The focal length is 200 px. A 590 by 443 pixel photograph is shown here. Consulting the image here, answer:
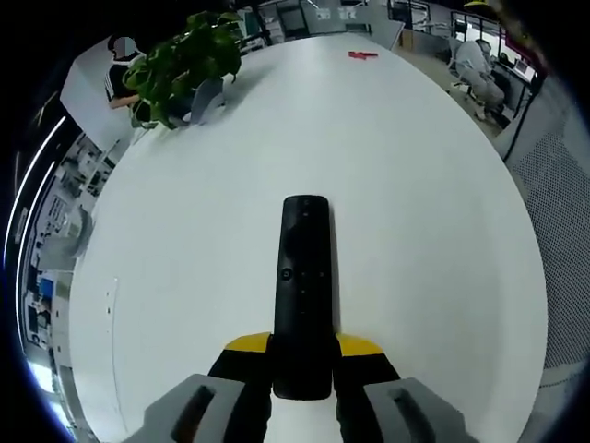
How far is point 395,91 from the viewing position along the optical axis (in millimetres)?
238

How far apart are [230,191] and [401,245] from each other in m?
0.180

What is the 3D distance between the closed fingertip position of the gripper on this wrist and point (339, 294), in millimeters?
31

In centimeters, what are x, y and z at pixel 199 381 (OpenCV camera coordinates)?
(-4.0, 5.4, 5.0)

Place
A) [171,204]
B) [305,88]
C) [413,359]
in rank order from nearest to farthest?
1. [413,359]
2. [171,204]
3. [305,88]

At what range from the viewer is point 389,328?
117 mm

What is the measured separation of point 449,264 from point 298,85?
392 mm

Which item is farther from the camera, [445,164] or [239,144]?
[239,144]

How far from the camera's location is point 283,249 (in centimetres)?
13.6

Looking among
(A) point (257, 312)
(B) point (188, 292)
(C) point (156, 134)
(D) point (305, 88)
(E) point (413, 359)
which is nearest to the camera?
(E) point (413, 359)

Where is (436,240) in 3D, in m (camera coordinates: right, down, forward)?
(0.107, 0.003, 0.134)

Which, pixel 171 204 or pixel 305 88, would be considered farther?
pixel 305 88

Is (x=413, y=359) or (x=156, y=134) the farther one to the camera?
(x=156, y=134)

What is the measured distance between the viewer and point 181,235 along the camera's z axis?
0.195m

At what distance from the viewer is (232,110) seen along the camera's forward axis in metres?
0.312

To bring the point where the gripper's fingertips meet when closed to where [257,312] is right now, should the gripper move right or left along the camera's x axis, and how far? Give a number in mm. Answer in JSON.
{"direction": "left", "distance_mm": 35}

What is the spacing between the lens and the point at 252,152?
226 mm

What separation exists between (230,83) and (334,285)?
64.7cm

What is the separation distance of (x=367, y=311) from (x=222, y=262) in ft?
0.427

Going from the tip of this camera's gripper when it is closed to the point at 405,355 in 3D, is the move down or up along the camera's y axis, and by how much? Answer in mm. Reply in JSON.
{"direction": "down", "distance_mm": 33}

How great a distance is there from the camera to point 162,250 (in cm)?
19.4

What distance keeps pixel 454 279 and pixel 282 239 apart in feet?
0.457

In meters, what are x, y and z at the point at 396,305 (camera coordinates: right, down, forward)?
(0.065, 0.049, 0.122)

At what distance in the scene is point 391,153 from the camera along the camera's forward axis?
0.180m

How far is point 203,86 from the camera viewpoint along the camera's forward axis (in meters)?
0.246

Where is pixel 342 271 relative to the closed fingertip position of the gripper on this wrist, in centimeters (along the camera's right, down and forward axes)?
(3.0, -2.4, 1.7)

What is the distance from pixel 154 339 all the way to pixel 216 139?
0.301 m
